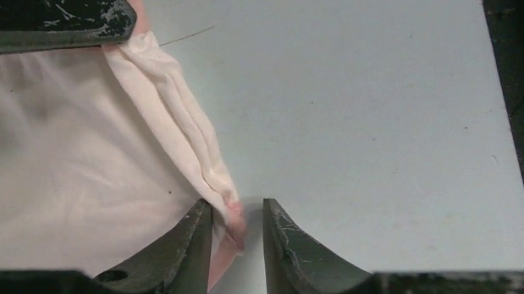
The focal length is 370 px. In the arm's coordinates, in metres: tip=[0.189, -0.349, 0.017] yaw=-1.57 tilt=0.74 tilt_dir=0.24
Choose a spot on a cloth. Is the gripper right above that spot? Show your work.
Cloth: pixel (70, 156)
Where the gripper would land: (239, 205)
Offset right in the image ≈ -0.074 m
Offset up in the image ≈ 0.019 m
Image right, in the arm's axes = (cos(yaw), sin(yaw)) = (cos(-1.57), sin(-1.57)) = (0.001, -1.000)
Image up, in the arm's axes = (-sin(yaw), cos(yaw)) = (1.000, 0.001)
Move = offset right · image right + offset up · image up = -0.074 · (0.001, -1.000) + 0.019 · (1.000, 0.001) = (0.019, 0.074) m
Target = tip + move = (0.189, -0.349) + (0.019, 0.074) = (0.208, -0.275) m
Length of the move = √(0.019² + 0.074²) = 0.076 m
Lined up (within 0.02 m)? 0.076 ≥ 0.02, so no
